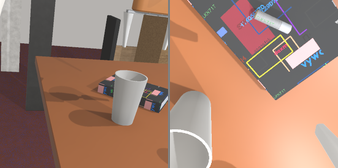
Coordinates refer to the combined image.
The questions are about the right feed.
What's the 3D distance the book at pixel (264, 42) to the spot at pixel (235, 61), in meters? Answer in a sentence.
The segment joining the book at pixel (264, 42) and the spot at pixel (235, 61) has a length of 0.05 m.
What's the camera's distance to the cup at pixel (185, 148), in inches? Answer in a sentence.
The cup at pixel (185, 148) is at a depth of 10 in.
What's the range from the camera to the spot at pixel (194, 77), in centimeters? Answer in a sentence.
The range from the camera to the spot at pixel (194, 77) is 29 cm.
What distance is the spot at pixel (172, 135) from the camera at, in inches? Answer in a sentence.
Seen from the camera, the spot at pixel (172, 135) lies at a depth of 10 in.
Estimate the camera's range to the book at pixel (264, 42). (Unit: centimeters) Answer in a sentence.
Relative to the camera, the book at pixel (264, 42) sits at a depth of 25 cm.
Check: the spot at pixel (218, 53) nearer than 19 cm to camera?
no
